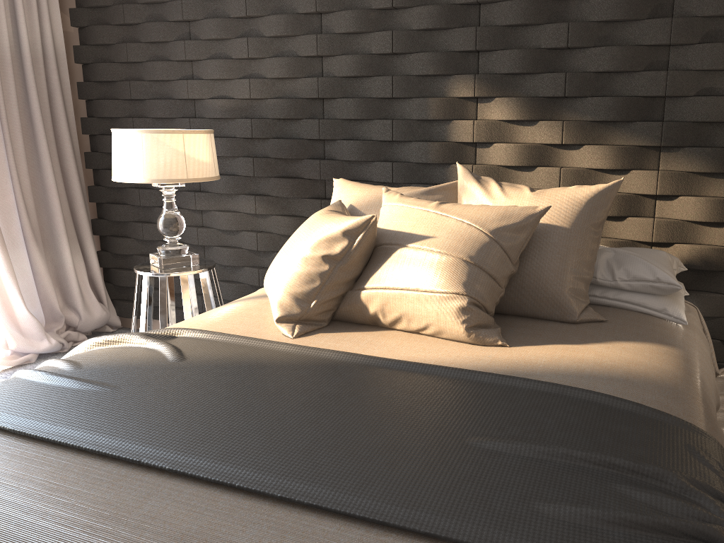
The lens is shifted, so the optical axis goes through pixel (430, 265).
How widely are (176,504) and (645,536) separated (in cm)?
82

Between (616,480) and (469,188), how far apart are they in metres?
1.37

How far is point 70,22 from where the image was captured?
11.9ft

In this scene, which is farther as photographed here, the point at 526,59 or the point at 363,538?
the point at 526,59

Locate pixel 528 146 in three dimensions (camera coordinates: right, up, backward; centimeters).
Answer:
(43, 52, -274)

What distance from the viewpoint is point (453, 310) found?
1.84 m

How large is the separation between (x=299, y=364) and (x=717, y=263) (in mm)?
1796

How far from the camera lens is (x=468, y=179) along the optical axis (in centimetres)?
235

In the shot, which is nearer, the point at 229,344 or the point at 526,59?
the point at 229,344

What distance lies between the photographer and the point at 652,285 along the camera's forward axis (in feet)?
7.31

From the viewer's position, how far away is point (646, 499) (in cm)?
111

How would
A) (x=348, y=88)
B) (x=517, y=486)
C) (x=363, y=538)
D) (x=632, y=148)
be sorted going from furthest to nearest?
1. (x=348, y=88)
2. (x=632, y=148)
3. (x=517, y=486)
4. (x=363, y=538)

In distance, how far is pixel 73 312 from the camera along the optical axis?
11.8 ft

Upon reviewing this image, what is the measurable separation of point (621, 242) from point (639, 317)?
0.57 m

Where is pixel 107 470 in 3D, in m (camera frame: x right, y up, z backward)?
(-0.63, -0.40, -1.22)

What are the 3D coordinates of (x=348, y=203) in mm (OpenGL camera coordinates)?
(-319, 240, -2438)

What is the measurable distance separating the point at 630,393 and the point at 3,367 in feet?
10.4

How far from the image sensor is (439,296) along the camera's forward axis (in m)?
1.86

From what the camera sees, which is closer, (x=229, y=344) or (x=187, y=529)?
(x=187, y=529)

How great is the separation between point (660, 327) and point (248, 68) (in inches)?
93.4

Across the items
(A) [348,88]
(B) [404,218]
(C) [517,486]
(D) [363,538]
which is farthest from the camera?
(A) [348,88]

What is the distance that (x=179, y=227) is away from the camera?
2.91 m

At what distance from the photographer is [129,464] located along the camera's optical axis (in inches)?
48.8
